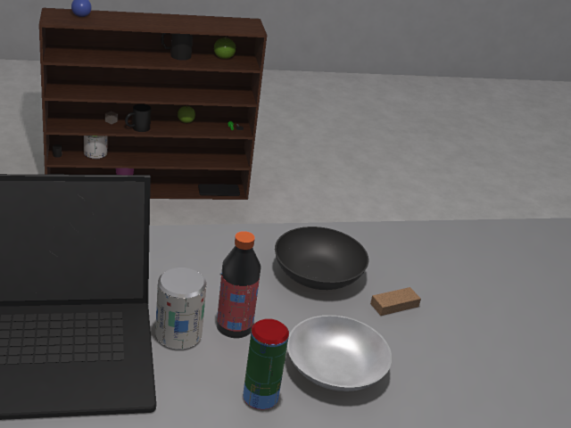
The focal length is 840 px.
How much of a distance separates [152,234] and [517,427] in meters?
0.721

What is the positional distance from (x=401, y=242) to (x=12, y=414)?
807mm

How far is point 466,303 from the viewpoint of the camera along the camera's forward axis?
1.492m

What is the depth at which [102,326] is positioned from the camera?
130.2cm

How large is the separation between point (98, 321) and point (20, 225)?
194mm

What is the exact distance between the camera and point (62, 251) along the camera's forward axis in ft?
4.301

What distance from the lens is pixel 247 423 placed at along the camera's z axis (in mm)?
1190

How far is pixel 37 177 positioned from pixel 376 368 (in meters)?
0.598

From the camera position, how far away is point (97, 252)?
1324 mm

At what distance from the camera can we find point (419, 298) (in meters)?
1.455

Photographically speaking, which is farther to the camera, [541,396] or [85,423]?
[541,396]

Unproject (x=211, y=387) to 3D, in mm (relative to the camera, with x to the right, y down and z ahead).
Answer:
(-109, 258, 1240)

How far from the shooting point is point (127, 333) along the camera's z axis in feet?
4.260

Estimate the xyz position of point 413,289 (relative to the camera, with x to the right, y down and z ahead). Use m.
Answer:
(0.230, 0.135, 1.508)

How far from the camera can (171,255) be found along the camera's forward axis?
4.931ft

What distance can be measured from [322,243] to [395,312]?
0.657ft

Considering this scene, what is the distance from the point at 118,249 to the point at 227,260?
0.184m

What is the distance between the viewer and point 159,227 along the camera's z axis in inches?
61.87

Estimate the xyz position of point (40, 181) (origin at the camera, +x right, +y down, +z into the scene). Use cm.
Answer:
(-37.6, -5.0, 127.4)
